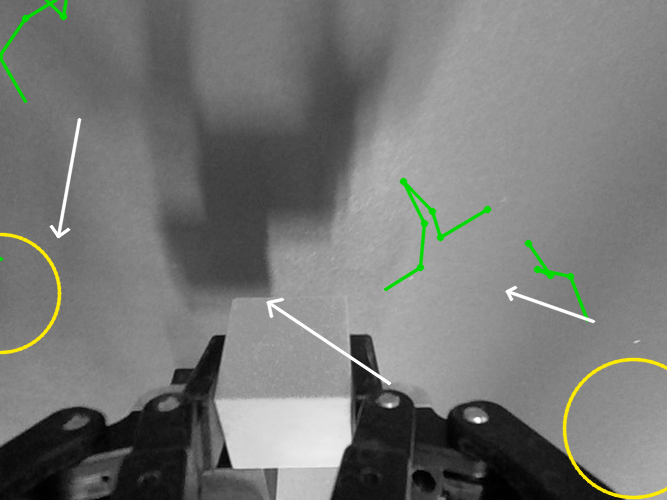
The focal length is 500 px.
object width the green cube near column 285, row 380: 3.4cm
